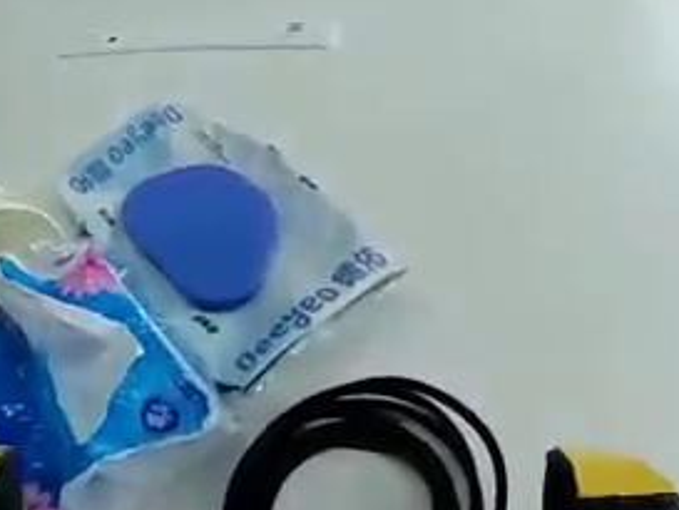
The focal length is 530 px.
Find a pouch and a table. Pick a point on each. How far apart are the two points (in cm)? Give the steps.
Pouch: pixel (222, 240), depth ≈ 28.9 cm
Table: pixel (675, 165), depth ≈ 30.6 cm
Offset across the image ≈ 33.2 cm
Depth offset = 30.6 − 28.9 = 1.7 cm
Straight-line distance = √(offset across the image² + depth offset²) = √(33.2² + 1.7²) = 33.2 cm
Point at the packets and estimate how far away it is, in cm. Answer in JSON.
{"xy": [244, 339], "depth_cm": 24.7}
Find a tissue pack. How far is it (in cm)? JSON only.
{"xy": [85, 379], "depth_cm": 18.7}
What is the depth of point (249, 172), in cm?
32.5
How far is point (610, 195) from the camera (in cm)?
29.8
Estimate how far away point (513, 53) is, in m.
0.426
